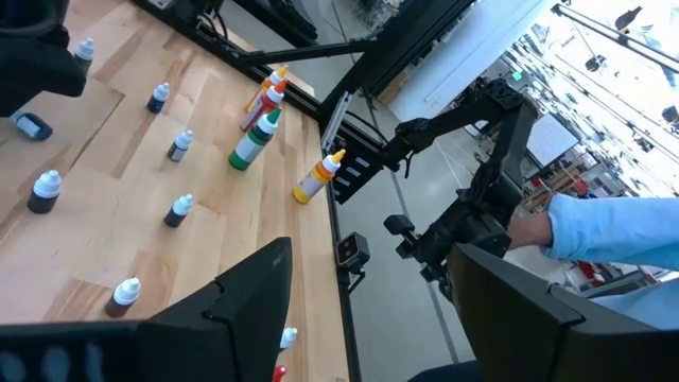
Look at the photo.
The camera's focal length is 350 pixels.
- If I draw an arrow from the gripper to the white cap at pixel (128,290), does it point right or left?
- left
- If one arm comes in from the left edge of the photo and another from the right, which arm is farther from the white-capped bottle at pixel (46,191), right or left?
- right
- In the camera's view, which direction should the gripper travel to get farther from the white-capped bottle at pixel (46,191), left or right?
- right
